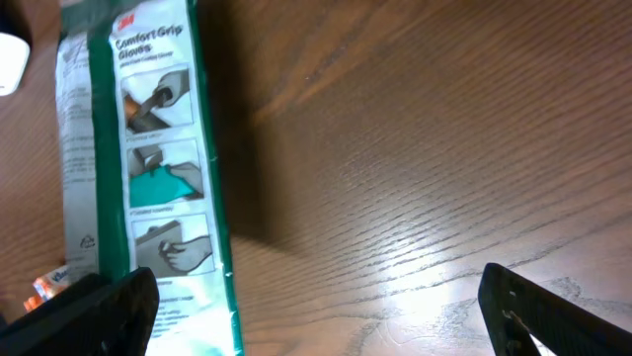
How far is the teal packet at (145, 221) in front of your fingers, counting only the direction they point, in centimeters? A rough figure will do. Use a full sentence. In the gripper's forward direction, the gap from the tips to the teal packet at (145, 221) measures 10 cm.
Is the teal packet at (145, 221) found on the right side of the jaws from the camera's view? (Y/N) N
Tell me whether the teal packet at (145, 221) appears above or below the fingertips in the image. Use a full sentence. The teal packet at (145, 221) appears above the fingertips in the image.
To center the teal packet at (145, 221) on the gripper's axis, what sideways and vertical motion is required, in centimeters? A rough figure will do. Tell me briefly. You'd move 11 cm to the left and 4 cm down.
